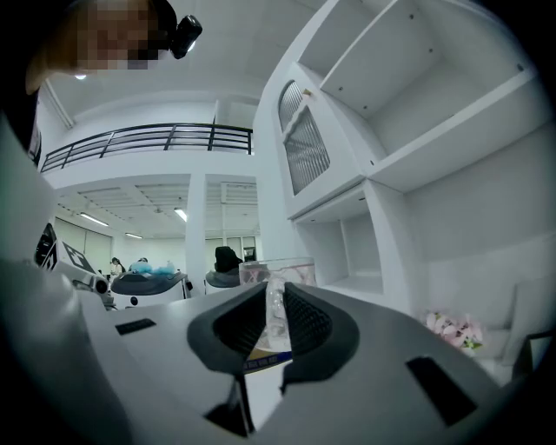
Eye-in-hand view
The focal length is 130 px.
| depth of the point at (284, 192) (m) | 0.48 |
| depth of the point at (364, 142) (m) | 0.26 |
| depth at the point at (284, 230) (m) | 1.06 |
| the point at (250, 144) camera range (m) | 2.38 |
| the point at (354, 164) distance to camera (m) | 0.21 |
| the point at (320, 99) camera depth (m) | 0.27 |
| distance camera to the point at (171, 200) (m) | 2.49 |
